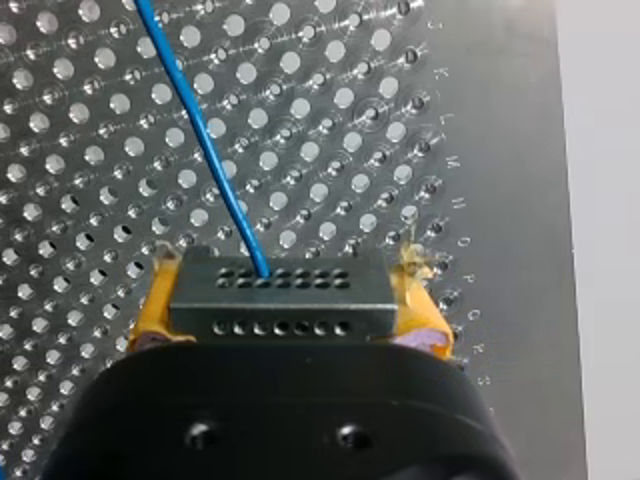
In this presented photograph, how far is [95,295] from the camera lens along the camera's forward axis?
1.006 feet

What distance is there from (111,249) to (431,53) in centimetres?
17.9

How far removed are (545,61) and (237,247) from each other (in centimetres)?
16.1

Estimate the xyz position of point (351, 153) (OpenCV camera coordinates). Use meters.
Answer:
(0.014, -0.040, 0.280)

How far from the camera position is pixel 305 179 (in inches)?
11.21

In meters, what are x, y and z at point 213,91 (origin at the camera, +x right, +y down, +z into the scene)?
(-0.049, -0.068, 0.270)

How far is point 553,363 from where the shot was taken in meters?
0.320

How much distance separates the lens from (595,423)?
0.354 meters

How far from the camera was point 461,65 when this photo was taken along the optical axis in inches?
10.50

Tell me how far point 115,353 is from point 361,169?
0.166 m

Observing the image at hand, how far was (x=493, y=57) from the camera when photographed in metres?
0.266

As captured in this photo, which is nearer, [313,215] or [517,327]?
[313,215]

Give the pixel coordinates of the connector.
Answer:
[279,287]

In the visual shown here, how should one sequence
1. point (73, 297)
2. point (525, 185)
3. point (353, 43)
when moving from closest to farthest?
point (353, 43) < point (525, 185) < point (73, 297)

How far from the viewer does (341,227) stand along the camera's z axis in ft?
0.963

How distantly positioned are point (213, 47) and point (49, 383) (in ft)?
0.674

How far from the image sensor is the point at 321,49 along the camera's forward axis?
10.40 inches

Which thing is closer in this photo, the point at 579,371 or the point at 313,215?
the point at 313,215
